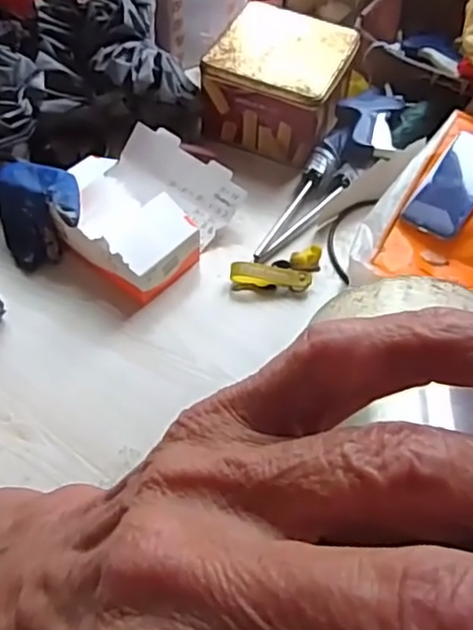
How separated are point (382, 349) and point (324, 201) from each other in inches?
32.21

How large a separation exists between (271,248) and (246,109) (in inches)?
8.50

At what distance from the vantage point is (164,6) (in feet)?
3.28

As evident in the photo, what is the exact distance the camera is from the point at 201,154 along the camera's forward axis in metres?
0.90

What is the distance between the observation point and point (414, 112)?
37.51 inches

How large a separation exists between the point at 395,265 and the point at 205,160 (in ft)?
0.99

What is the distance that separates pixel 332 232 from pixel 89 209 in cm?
32.9

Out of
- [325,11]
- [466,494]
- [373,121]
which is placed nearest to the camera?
[466,494]

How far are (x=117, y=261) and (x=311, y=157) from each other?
337 millimetres

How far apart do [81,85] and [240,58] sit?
0.760ft

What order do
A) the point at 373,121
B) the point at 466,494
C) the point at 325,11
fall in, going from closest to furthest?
1. the point at 466,494
2. the point at 373,121
3. the point at 325,11

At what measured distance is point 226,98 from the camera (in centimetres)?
93.5

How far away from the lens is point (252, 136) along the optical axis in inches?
37.94

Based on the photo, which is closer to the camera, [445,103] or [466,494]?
[466,494]

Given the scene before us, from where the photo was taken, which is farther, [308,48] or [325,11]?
[325,11]

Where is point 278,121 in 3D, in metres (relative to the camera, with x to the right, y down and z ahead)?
(0.060, -0.277, 0.921)

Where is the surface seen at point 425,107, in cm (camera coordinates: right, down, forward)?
(28.7, -31.4, 96.7)

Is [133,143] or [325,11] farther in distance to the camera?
[325,11]

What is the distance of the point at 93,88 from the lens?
0.93 m

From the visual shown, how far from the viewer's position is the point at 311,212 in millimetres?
901

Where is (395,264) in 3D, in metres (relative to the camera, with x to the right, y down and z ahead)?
(0.204, -0.064, 0.810)

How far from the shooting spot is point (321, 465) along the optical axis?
0.10 meters

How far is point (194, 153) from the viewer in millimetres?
893
